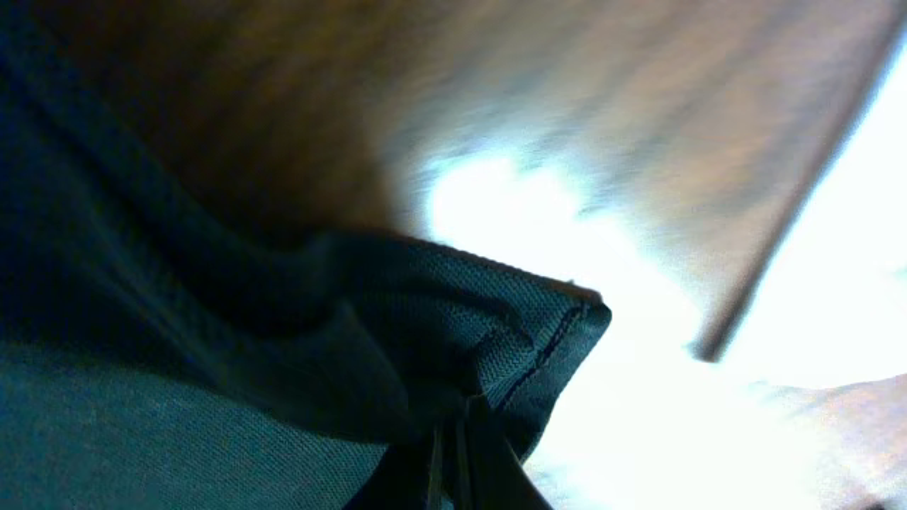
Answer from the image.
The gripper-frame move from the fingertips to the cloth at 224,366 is 0.037 m to the left, 0.023 m up and 0.012 m back.
